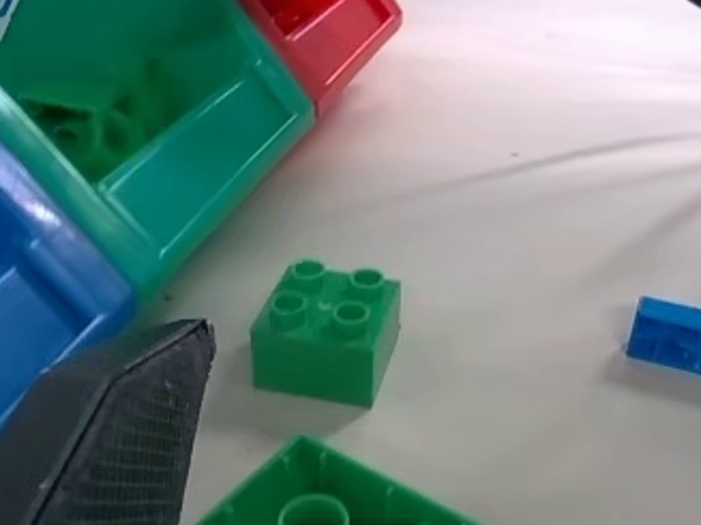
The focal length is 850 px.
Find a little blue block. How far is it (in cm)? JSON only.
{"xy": [676, 335], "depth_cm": 22.8}
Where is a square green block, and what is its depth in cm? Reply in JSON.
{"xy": [322, 339], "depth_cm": 20.7}
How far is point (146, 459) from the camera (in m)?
0.08
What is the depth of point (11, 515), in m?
0.06
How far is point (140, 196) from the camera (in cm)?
21.2
